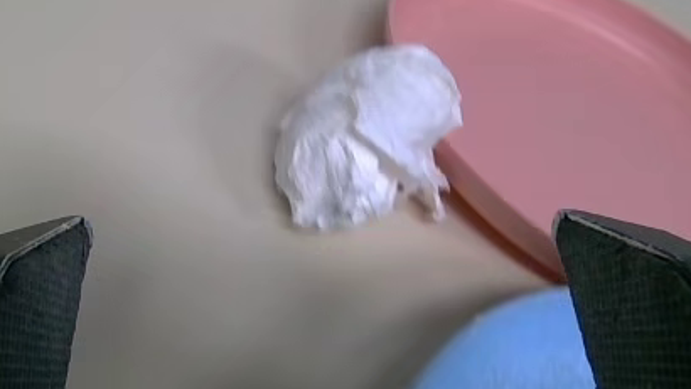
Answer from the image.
(1) Determine whether the tissue wad located at <359, 137> is narrower than 0.9 inches. Answer yes or no.
Solution: No.
(2) Tell me the distance from the camera to the tissue wad located at <359, 137>. (in inches)
Solution: 7.6
